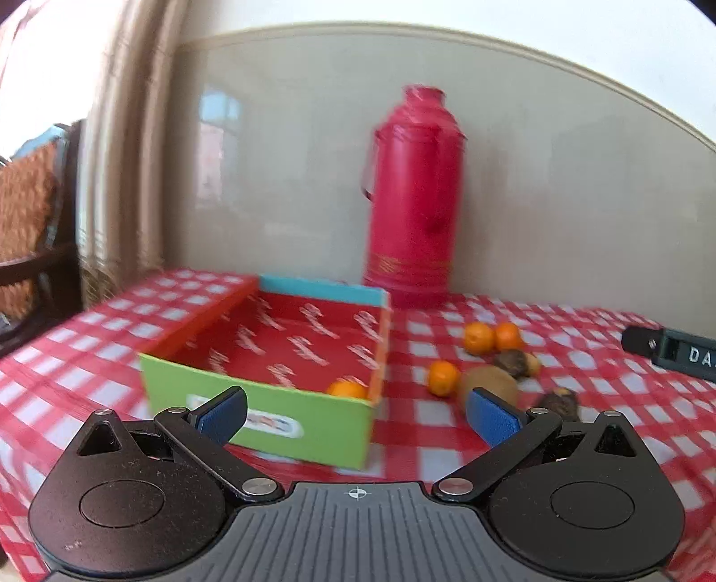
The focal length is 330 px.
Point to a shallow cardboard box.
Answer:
[251, 403]

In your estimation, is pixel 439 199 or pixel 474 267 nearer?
pixel 439 199

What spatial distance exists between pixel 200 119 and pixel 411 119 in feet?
1.42

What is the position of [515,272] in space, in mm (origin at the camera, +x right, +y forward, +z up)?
(295, 576, 67)

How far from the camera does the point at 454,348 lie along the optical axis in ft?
1.21

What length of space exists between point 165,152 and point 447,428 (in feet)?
2.33

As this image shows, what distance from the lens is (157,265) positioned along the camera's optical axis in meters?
0.58

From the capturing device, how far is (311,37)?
0.48 meters

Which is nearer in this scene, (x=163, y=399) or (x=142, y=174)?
(x=163, y=399)

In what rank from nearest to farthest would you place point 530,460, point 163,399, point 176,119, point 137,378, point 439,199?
point 530,460, point 163,399, point 137,378, point 439,199, point 176,119

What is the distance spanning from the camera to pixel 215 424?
0.10m

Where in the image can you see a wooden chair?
(31, 251)

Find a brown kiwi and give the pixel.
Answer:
[488, 383]

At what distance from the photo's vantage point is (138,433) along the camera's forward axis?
0.254ft

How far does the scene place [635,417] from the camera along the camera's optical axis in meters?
0.23

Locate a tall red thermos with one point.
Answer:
(414,202)

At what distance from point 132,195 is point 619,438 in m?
0.74

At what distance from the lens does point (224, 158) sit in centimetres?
56.3

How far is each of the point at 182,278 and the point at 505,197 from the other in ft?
1.94

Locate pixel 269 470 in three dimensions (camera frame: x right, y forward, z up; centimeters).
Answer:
(-5.2, 17.6, -9.5)

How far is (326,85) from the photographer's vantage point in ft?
1.67
